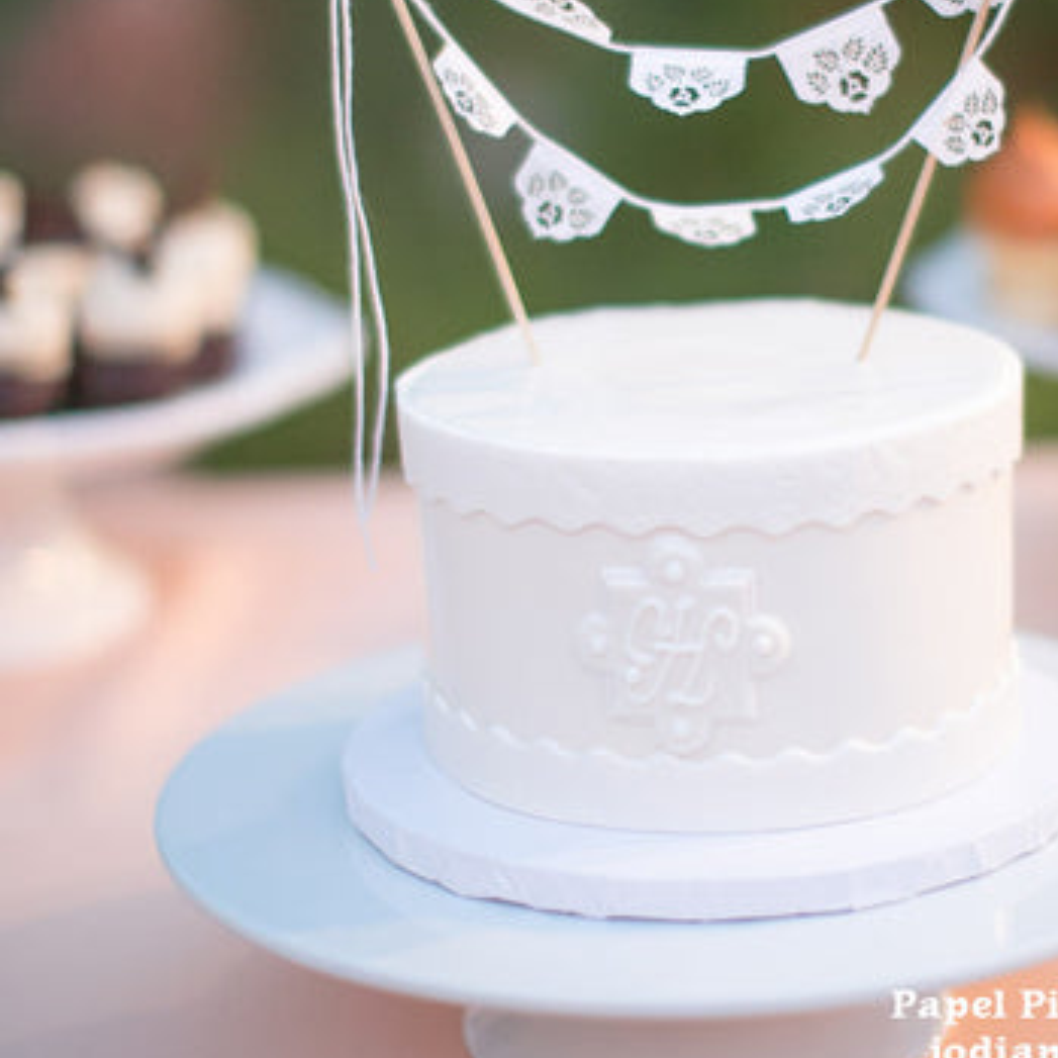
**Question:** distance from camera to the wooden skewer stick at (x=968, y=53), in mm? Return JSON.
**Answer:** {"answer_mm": 837}

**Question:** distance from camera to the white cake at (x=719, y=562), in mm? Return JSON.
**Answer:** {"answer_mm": 796}

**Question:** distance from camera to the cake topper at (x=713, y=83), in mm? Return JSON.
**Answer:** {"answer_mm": 848}

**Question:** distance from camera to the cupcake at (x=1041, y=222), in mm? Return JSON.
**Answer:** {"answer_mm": 1187}

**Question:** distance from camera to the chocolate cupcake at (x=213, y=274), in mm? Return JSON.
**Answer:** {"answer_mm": 1241}

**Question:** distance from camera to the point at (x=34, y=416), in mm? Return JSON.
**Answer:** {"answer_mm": 1169}

